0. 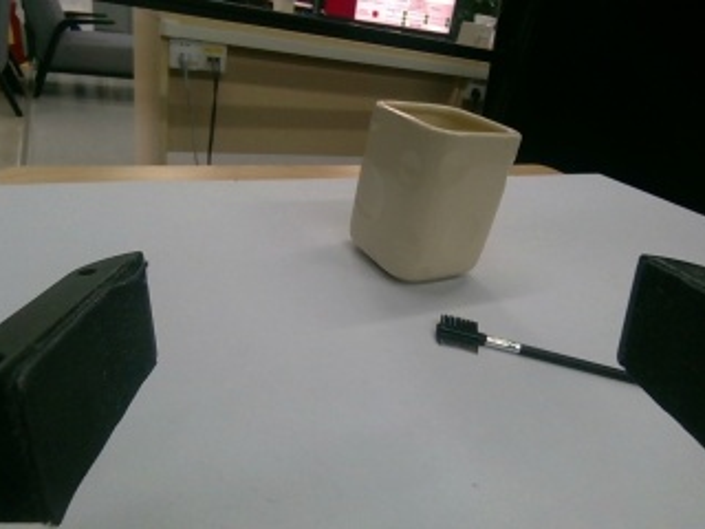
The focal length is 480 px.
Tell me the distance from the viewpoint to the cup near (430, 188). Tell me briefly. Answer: Maybe 0.30 m.
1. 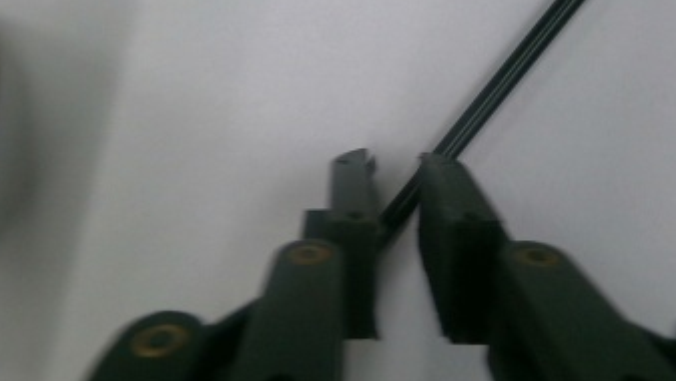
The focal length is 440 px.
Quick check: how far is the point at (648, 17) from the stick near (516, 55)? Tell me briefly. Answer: Around 0.04 m, point to point.
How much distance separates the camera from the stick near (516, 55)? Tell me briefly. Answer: Looks like 0.11 m.
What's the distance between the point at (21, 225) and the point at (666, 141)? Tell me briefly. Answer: About 0.18 m.
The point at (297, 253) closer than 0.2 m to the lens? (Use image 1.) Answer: Yes.
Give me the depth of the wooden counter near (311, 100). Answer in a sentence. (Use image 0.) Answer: I'd estimate 1.75 m.
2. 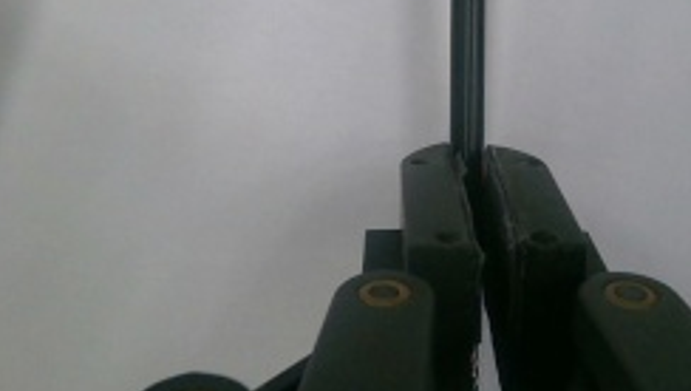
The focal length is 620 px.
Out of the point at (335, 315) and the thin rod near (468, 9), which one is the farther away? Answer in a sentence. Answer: The thin rod near (468, 9) is the more distant one.
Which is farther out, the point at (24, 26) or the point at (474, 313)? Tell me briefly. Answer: the point at (24, 26)
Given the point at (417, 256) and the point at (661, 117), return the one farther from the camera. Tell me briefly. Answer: The point at (661, 117), by depth.
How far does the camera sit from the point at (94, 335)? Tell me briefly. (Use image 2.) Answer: 0.12 m.
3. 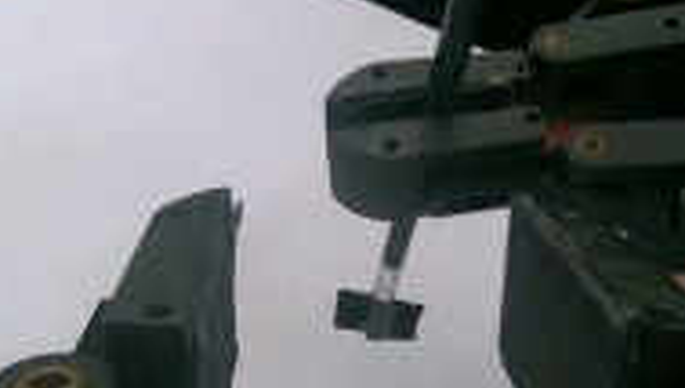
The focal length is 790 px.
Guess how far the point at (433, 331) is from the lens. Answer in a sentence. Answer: That's 0.31 m.
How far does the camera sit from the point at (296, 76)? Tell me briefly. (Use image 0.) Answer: Roughly 1.67 m from the viewpoint.
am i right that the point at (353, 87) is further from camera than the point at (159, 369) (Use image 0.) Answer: Yes.
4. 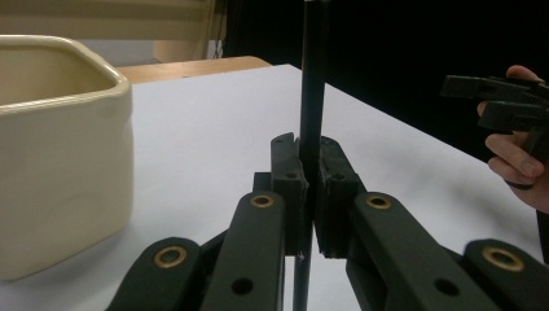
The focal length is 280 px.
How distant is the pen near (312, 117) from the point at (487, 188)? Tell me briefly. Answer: Straight line: 0.43 m.
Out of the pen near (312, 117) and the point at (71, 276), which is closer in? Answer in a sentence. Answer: It's the pen near (312, 117).
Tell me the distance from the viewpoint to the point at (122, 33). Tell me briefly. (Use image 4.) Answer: Roughly 1.49 m from the viewpoint.
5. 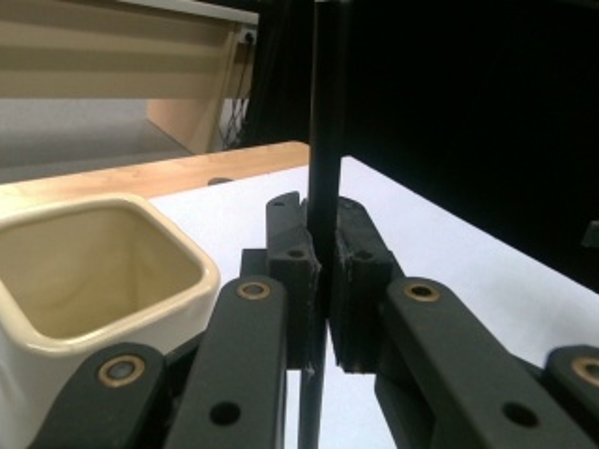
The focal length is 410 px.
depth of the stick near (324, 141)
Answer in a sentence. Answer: The stick near (324, 141) sits about 0.08 m away.
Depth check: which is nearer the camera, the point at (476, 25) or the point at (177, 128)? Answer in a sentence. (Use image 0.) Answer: The point at (177, 128) is nearer.
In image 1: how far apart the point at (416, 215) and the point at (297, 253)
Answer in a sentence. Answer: I'd say 0.04 m.
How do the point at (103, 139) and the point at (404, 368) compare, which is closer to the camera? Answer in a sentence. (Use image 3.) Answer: The point at (404, 368) is the nearer one.
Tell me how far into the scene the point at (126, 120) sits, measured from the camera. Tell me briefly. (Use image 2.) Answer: 0.12 m, roughly.
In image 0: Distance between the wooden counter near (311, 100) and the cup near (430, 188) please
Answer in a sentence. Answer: I get 1.57 m.
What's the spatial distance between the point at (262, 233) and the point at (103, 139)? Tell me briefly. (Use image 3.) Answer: Around 0.09 m, point to point.
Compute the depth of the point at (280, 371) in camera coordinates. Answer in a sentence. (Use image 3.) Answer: It's about 0.28 m away.
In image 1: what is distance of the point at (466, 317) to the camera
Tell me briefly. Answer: About 0.08 m.
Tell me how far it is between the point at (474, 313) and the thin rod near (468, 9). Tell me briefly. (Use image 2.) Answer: About 0.06 m, straight-line.
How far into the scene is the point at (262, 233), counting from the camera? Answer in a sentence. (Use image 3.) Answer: That's 0.34 m.
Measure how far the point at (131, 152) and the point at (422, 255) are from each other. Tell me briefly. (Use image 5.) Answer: Close to 1.82 m.
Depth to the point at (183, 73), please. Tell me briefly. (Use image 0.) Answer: Roughly 1.48 m from the viewpoint.
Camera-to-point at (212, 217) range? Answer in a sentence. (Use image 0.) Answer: Its depth is about 0.38 m.
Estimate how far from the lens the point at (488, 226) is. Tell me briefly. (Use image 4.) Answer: Around 0.32 m.
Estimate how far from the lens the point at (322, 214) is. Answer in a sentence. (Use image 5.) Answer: The camera is 0.09 m from the point at (322, 214).
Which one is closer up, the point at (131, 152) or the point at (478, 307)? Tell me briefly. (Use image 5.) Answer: the point at (478, 307)
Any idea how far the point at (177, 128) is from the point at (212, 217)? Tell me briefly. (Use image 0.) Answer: Looks like 1.33 m.
